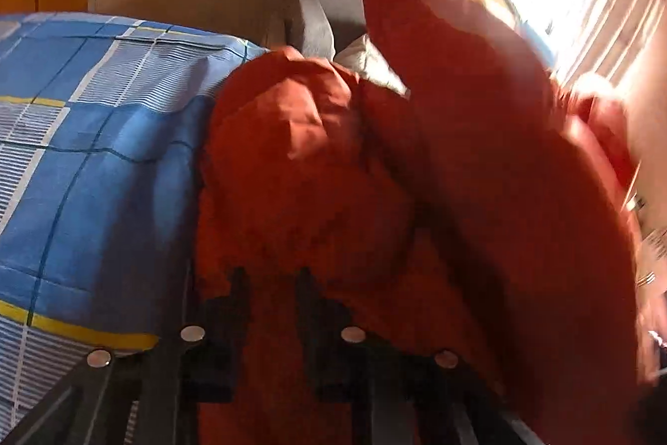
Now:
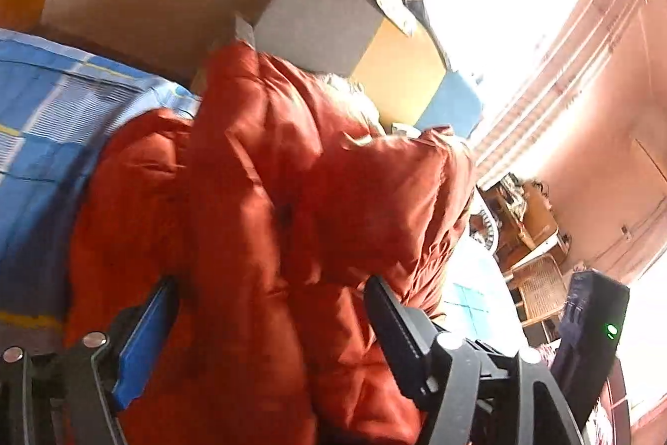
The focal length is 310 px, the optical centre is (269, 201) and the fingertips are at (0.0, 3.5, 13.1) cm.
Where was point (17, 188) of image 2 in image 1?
[62, 162]
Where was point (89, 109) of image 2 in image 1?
[147, 68]
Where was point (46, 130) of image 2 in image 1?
[96, 95]
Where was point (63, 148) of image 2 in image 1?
[118, 111]
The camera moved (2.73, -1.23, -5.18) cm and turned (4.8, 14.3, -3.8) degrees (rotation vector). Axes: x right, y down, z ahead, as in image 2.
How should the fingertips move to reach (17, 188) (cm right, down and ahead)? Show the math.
Same point in image 1: (62, 162)
Lens distortion: too large to triangulate
Estimated depth ≈ 18.2 cm
Right of the camera ≈ -19.7 cm
Down from the camera ≈ -1.0 cm
Offset = (right, down, depth) - fingertips = (-19.7, -1.0, 18.2) - (0.0, 3.5, 13.1) = (-19.7, -4.5, 5.1) cm
Between the fingers? no
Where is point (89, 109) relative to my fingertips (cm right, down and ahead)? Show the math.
Same point in image 1: (147, 68)
Lens distortion: large, but it has little effect on this depth
Without the rotation = (147, 68) rotated by (-4.8, -14.3, 3.8) degrees = (62, 71)
Parallax in y = 71 - 109 = -38 px
Pixels from centre = 71 - 201 = -130 px
Depth = (focal length · move down - pixels from centre · move ahead) / parallax = (310 · (-1.23) - (-130) · (-5.18)) / (-38) = (-381.3 - 673.4) / (-38) = -1054.7 / (-38) = 27.8 cm
Right of the camera ≈ -19.0 cm
Down from the camera ≈ -9.8 cm
Offset = (right, down, depth) - fingertips = (-19.0, -9.8, 27.8) - (0.0, 3.5, 13.1) = (-19.0, -13.3, 14.7) cm
Between the fingers? no
